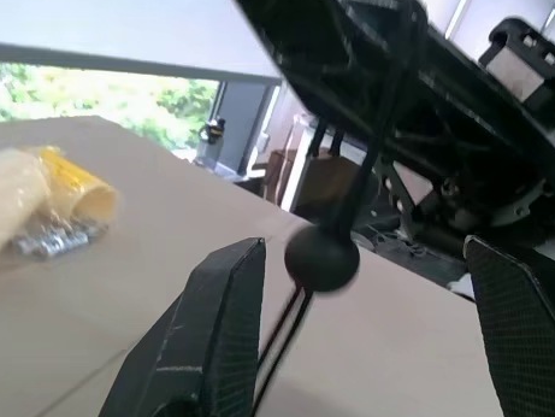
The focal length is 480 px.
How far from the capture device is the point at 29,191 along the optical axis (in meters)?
0.420

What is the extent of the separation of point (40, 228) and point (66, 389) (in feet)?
0.576

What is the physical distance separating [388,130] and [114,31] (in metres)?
0.971

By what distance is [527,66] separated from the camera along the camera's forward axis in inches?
3.86

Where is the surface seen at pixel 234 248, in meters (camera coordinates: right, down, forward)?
(-0.008, 0.008, 0.095)

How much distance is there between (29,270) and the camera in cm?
38.8

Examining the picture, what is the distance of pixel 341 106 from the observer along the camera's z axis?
9.5 centimetres

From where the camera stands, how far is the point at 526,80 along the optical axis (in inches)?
3.83

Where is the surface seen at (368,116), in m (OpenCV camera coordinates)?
(0.019, -0.019, 0.096)

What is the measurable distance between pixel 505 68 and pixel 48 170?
1.433ft

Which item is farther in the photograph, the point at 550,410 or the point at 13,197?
the point at 13,197

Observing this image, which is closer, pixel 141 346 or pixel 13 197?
pixel 141 346

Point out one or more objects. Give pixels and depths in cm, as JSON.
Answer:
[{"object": "small round black bead", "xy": [323, 259], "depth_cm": 11.7}]

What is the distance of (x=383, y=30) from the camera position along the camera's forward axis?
8.5cm

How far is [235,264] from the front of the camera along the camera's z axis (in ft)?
0.274

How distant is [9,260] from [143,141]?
1.282 ft

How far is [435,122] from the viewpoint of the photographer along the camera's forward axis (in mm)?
97

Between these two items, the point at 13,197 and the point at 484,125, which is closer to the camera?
the point at 484,125
